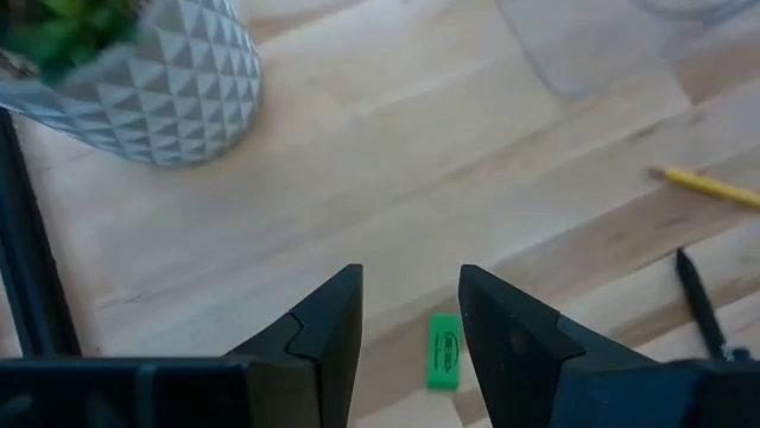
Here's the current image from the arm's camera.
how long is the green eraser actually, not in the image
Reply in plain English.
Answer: Physically, the green eraser is about 4.9 cm in length.
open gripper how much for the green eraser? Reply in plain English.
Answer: Measured across, the green eraser comes to 1.9 cm.
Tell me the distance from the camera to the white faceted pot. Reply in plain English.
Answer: Seen from the camera, the white faceted pot lies at a depth of 18.1 cm.
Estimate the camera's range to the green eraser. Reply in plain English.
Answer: The green eraser lies at roughly 25.1 cm from the camera.
